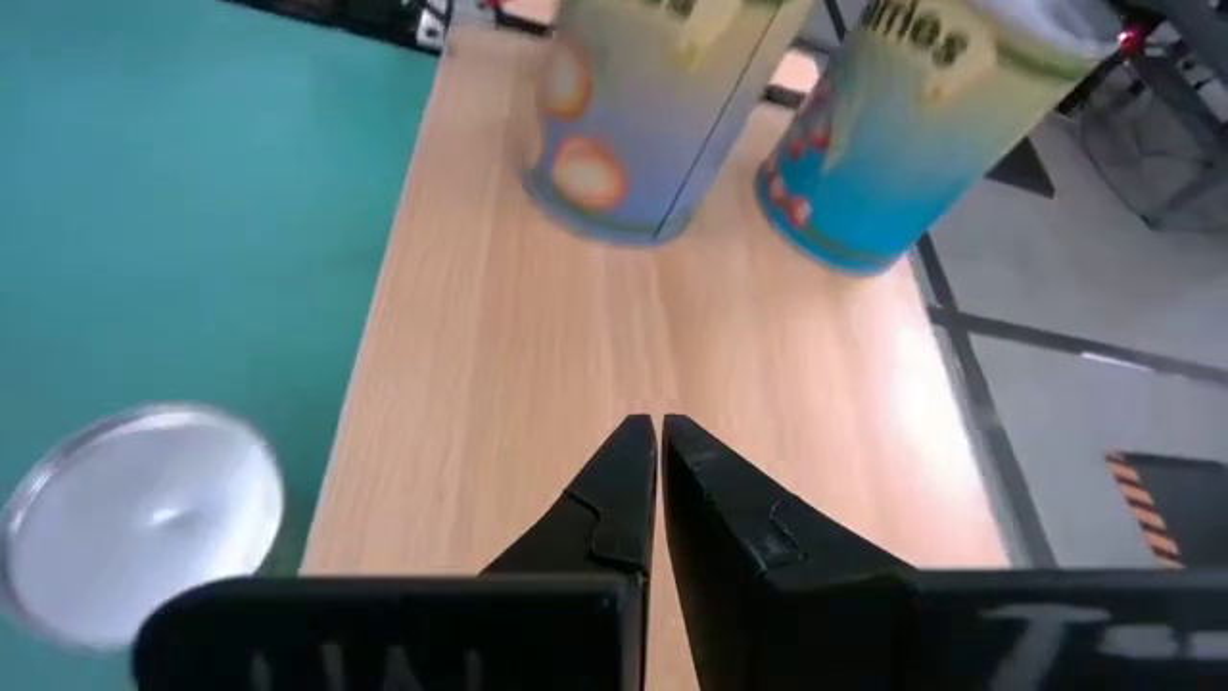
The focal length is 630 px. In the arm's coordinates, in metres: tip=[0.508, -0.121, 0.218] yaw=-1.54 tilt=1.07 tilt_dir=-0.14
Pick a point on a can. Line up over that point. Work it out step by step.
Can: at (659, 66)
Going straight down, the gripper lands at: (582, 563)
Error right in the image: about -0.001 m
Error up in the image: about 0.110 m
Image right, in the arm's axes = (cos(yaw), sin(yaw)) = (cos(-1.54), sin(-1.54)) = (0.031, -1.000)
Image up, in the arm's axes = (-sin(yaw), cos(yaw)) = (1.000, 0.031)
Move = error right * image right + error up * image up = -0.001 * (0.031, -1.000) + 0.110 * (1.000, 0.031) = (0.110, 0.004) m
Target = tip + move = (0.508, -0.121) + (0.110, 0.004) = (0.618, -0.117) m
Distance to move = sqrt(0.110^2 + 0.004^2) = 0.110 m
Already lined up (within 0.02 m)? 0.110 >= 0.02, so no
